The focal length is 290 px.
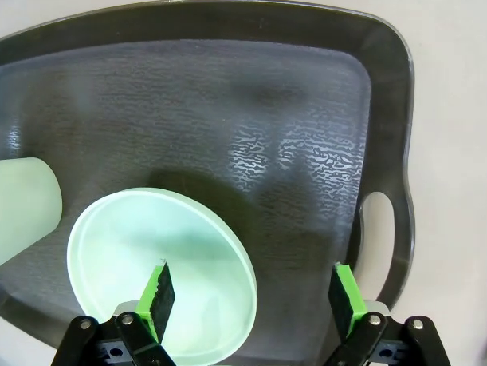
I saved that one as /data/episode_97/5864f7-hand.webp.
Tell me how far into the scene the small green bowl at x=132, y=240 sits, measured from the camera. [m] I'd estimate 0.174 metres.
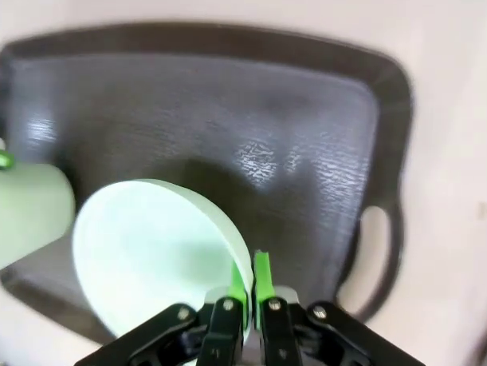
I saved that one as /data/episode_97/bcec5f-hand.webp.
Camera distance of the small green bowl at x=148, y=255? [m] It's roughly 0.171 metres from the lens.
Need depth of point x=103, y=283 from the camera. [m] Roughly 0.166 metres.
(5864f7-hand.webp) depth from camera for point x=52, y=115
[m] Around 0.190 metres.
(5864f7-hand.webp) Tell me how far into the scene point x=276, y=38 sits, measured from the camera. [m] Looks like 0.159 metres.
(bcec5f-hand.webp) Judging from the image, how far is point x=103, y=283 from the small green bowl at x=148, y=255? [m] Around 0.039 metres.
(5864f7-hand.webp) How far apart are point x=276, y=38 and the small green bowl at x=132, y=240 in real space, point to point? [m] About 0.154 metres.
